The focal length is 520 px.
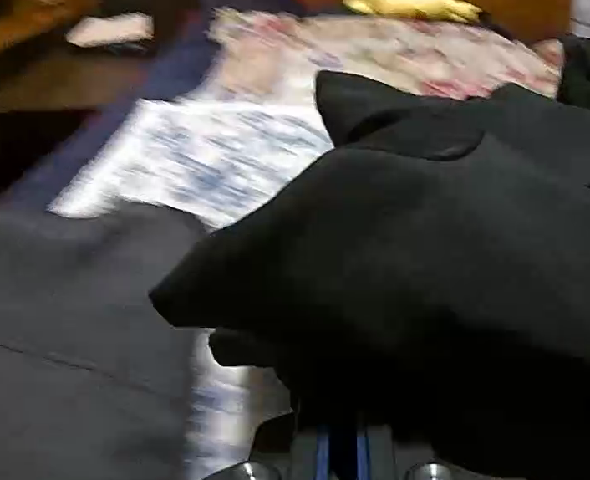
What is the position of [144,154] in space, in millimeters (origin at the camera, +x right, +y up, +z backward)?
(-197, 111, -645)

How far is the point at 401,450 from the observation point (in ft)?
0.295

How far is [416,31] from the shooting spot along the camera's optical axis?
150.1cm

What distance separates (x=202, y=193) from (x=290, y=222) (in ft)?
1.546

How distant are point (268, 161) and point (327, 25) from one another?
3.331 ft

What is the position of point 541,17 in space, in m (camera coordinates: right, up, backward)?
(0.957, 0.894, -1.747)

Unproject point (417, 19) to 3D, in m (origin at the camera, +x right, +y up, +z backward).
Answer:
(0.395, 0.739, -1.580)

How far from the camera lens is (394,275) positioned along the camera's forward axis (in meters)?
0.099

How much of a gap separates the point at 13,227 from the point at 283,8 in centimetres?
146.4

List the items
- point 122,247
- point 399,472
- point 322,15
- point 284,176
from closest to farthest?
point 399,472
point 122,247
point 284,176
point 322,15

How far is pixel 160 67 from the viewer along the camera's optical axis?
1.034 metres

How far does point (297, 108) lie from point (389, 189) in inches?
30.75

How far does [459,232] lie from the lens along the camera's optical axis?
0.324ft

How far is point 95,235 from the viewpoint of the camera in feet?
1.076

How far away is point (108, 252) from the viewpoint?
32.4 centimetres

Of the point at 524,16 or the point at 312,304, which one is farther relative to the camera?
the point at 524,16

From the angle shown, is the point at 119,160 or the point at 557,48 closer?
the point at 119,160

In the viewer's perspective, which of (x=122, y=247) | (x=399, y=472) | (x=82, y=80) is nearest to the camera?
(x=399, y=472)

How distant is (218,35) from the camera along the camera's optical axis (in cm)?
135.6

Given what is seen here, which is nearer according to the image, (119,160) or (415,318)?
(415,318)

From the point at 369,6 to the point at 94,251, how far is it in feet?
5.004

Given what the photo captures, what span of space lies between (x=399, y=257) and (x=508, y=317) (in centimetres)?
2.5

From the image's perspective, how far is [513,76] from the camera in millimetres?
1283
